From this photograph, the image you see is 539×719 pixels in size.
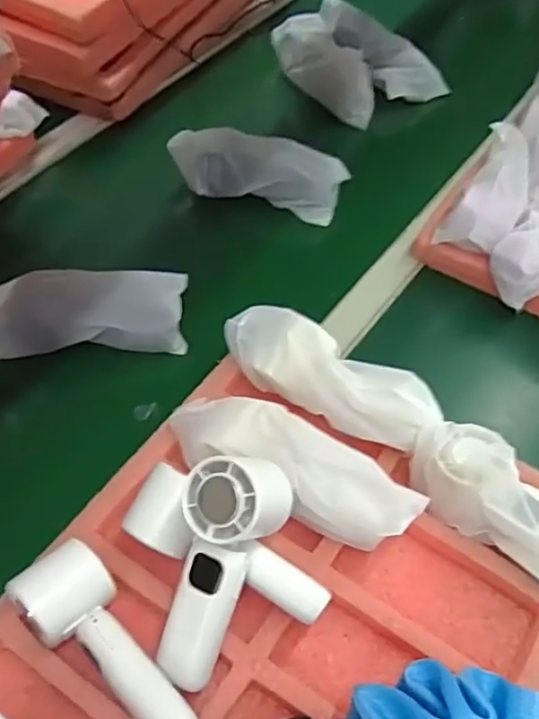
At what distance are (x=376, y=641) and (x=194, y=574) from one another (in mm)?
145

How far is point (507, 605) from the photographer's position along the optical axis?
43.3cm

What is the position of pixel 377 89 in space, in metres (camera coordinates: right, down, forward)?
(0.135, -0.343, 0.877)

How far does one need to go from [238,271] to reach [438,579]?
0.47 m

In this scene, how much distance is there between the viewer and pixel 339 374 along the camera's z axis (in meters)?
0.48

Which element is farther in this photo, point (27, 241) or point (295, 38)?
point (295, 38)

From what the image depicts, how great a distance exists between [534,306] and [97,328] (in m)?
0.43

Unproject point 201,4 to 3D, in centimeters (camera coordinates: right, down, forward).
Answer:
(-9.9, -46.9, 90.1)

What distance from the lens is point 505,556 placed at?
43.5 centimetres

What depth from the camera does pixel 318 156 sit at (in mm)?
710

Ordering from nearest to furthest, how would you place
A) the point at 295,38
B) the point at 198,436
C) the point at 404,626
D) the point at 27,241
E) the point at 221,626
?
the point at 221,626 → the point at 404,626 → the point at 198,436 → the point at 27,241 → the point at 295,38

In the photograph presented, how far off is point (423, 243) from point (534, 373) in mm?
173

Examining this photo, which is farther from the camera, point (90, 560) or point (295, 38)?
point (295, 38)

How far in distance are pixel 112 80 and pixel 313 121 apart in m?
0.29

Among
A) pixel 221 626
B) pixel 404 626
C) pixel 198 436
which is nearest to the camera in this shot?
pixel 221 626

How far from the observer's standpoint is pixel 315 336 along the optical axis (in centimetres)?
49.8

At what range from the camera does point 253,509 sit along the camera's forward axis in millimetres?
347

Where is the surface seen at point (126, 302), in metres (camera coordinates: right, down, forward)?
(-0.133, -0.049, 0.553)

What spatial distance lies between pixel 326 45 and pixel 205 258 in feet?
1.02

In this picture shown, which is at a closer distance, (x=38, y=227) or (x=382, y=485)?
(x=382, y=485)

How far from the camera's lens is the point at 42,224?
0.75 metres

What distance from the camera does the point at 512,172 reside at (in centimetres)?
66.0

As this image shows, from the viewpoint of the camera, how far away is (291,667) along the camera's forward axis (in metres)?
0.39
